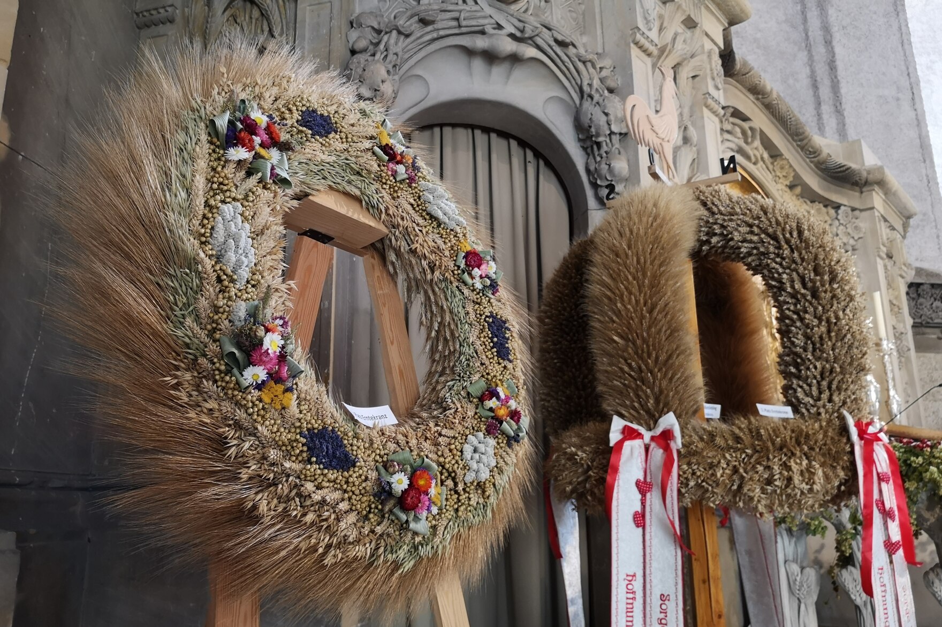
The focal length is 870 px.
What is the Euclidean distance between the red ribbon bow at pixel (871,504) and pixel (482,499)?
0.79 m

Work out whether the large harvest wreath at pixel (235,334) or the red ribbon bow at pixel (871,504) is the more distant one.
the red ribbon bow

Work out how far the red and white ribbon at pixel (644,523) is from the camera's viewpoint.
1.76 m

